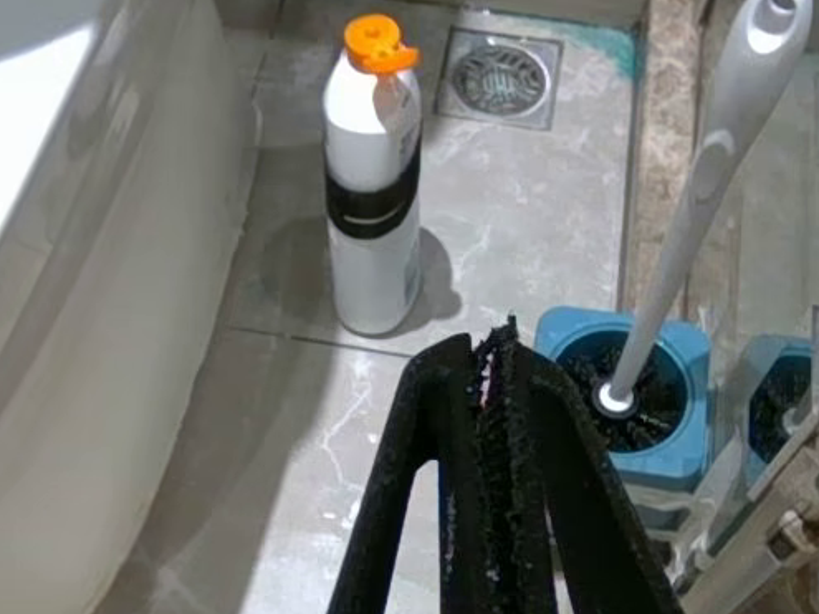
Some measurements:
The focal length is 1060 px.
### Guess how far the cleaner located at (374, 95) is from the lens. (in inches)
23.0

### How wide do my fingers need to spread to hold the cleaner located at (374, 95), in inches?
2.2

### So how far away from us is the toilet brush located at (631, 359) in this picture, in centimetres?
54.8

